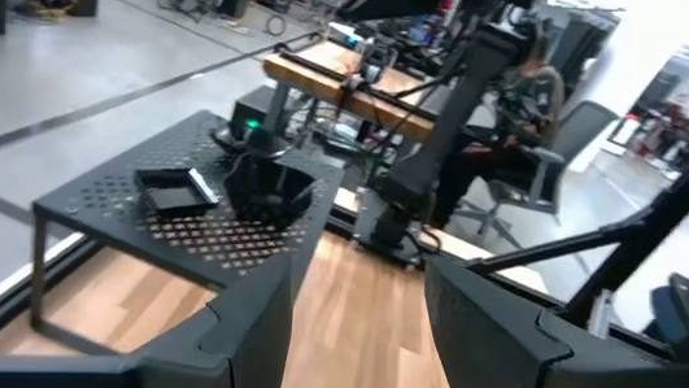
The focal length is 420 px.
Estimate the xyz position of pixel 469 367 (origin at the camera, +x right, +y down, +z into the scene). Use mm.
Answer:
(25, 34, 83)

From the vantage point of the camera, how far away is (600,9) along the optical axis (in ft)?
13.514

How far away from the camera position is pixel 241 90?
3.765 metres

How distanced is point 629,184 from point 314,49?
148.39 inches

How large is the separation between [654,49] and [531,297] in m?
4.449

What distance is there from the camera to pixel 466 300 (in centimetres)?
8.3

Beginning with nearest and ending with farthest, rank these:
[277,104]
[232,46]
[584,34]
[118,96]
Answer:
[277,104] → [118,96] → [584,34] → [232,46]

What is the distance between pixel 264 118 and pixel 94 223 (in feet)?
5.774

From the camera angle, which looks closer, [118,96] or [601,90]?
[118,96]

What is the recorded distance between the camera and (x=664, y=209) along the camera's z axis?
25.34 inches

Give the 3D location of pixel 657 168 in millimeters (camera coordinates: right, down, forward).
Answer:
(3333, -276, 4567)

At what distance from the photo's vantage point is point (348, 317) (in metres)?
0.586

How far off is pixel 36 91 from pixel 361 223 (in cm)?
254.3

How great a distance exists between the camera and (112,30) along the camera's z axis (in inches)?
146.27

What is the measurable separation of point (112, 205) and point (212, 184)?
0.369 ft

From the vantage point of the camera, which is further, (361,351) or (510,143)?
(510,143)

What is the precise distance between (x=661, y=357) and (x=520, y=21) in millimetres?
655

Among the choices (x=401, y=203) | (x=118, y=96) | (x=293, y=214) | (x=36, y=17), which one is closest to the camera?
(x=293, y=214)

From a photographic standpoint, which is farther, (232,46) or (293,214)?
(232,46)

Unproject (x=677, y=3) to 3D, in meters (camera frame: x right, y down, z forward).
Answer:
(3.032, -1.736, 3.939)

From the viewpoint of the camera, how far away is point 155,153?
46.2 cm

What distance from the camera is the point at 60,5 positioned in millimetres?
3584

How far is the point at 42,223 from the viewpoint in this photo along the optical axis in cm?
34.1
